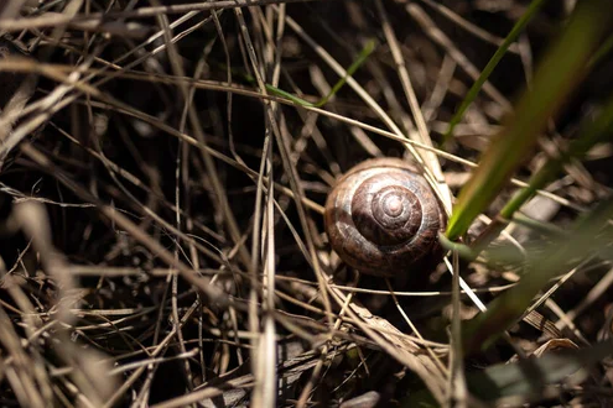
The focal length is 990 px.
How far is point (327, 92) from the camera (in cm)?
19.6
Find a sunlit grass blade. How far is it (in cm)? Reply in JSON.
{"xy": [505, 45], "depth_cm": 16.1}
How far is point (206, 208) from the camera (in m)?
0.188
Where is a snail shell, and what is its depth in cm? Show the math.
Location: (383, 216)
Endpoints: (370, 273), (395, 158)
Size in pixels = sqrt((395 - 370)**2 + (273 - 158)**2) = 118 px
Physical size ~ 2.1 cm
Depth = focal length * physical size / size in pixels = 990 * 2.1 / 118 = 17.6 cm
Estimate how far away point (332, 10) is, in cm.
20.2
